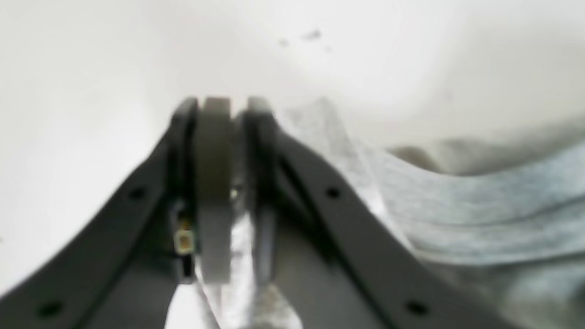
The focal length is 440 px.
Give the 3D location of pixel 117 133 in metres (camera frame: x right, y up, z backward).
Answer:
(-0.093, 0.017, -0.223)

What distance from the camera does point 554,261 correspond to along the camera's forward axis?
20.5 cm

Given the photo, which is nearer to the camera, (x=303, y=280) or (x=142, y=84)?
(x=303, y=280)

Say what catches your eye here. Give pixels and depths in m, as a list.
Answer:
- t-shirt (524, 216): 0.207 m

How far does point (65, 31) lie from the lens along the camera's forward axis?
23.2 cm

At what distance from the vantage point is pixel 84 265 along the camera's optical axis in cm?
6.5

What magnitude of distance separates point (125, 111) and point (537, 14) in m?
0.232

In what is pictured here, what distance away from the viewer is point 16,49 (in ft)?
0.744

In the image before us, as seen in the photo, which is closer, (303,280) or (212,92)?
(303,280)

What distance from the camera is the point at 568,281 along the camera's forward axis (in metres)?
0.206

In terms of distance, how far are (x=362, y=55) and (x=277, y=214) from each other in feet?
0.560

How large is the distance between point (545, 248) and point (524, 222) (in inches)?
0.52

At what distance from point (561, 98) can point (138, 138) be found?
0.734 feet

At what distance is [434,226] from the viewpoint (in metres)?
0.205

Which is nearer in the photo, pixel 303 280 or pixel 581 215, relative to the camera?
pixel 303 280

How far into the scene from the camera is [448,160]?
0.770 ft

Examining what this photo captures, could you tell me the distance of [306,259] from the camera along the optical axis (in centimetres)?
8.5

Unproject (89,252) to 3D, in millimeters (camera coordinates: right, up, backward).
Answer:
(-32, -14, -67)
